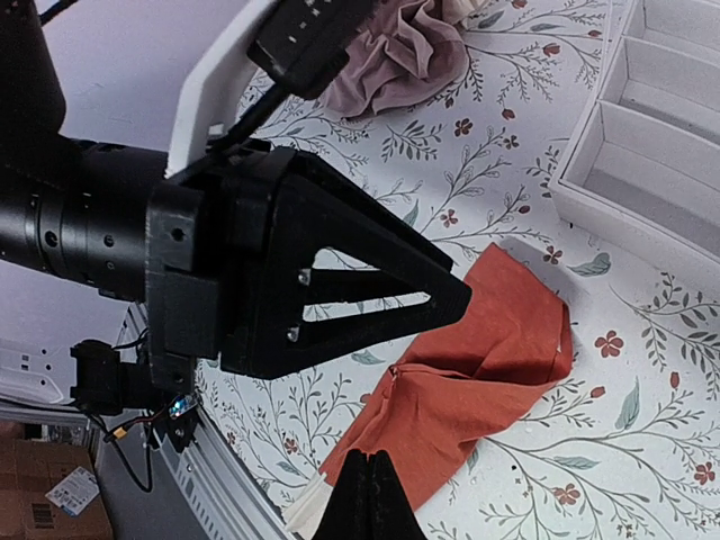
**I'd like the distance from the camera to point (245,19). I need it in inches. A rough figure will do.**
Close to 3 inches.

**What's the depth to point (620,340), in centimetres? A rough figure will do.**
Roughly 19 centimetres.

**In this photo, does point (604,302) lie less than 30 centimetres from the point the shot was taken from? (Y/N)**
Y.

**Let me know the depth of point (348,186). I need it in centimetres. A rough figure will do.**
Point (348,186) sits about 14 centimetres away.

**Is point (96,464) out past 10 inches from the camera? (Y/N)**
Y.

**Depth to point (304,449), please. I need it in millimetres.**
Its depth is about 309 millimetres.

